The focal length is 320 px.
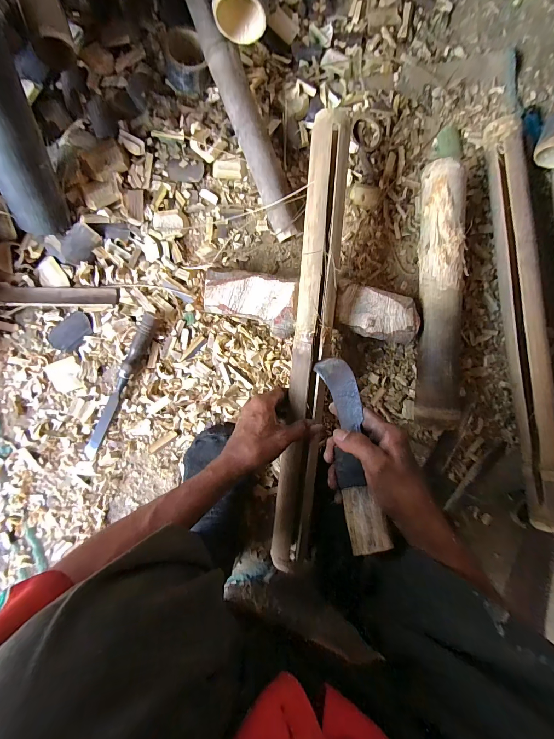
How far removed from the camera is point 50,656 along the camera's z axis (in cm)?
13.1

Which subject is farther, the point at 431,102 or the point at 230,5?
the point at 431,102

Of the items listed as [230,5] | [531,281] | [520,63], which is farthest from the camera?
[520,63]

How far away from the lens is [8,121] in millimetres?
373

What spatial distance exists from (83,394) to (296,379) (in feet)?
1.125

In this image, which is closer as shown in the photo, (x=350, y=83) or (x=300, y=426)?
(x=300, y=426)

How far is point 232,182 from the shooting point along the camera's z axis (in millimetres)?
519

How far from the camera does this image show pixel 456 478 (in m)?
0.536

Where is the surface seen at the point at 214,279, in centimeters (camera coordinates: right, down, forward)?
(-9.1, -13.2, 46.9)

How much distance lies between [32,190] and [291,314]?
15.39 inches

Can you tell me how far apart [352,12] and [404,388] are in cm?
62.9

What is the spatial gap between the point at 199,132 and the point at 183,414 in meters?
0.446

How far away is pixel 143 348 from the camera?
1.663 ft

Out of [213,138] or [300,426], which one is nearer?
[300,426]

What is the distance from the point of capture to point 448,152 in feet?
1.715

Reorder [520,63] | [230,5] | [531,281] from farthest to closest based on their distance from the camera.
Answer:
[520,63] > [531,281] > [230,5]

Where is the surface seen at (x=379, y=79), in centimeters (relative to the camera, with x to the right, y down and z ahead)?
(16.9, -47.5, 51.1)

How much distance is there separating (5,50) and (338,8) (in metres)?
0.498

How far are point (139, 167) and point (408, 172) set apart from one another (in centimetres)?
43.6

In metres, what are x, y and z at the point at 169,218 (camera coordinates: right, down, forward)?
(-0.172, -0.244, 0.514)

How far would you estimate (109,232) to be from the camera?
19.85 inches

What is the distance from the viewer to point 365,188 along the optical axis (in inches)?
20.35

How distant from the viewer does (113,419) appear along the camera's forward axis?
522 mm
